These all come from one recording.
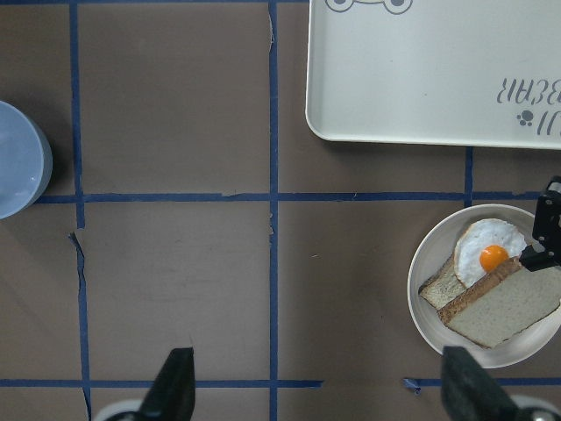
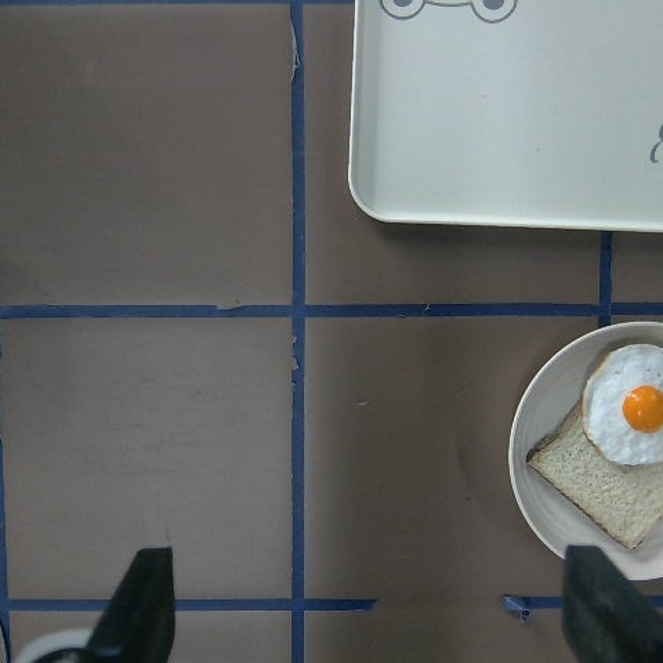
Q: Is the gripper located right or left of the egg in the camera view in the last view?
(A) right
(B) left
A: (B) left
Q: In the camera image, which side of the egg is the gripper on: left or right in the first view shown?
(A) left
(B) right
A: (A) left
